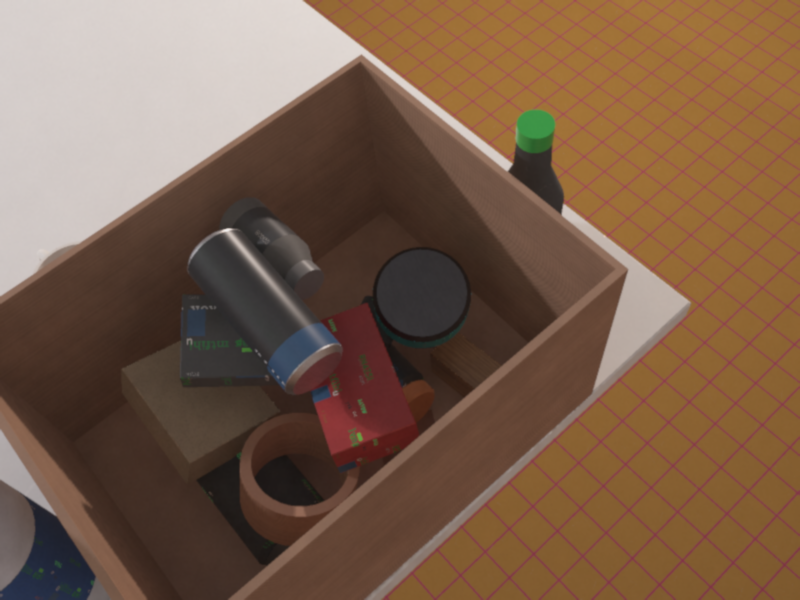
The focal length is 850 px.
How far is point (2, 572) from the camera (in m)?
0.58
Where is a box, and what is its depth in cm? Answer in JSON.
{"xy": [193, 413], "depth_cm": 68.4}
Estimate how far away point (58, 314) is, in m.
0.68
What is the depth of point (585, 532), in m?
1.40
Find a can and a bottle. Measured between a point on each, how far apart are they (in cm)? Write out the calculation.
Can: pixel (421, 297), depth: about 72.6 cm
Bottle: pixel (275, 244), depth: about 67.7 cm
Gap in the image plane: about 12.5 cm
Depth gap = 72.6 - 67.7 = 4.9 cm
Distance = sqrt(gap in the image plane^2 + depth gap^2) = sqrt(12.5^2 + 4.9^2) = 13.4 cm
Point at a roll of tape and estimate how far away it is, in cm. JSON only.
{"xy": [271, 447], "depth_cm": 69.6}
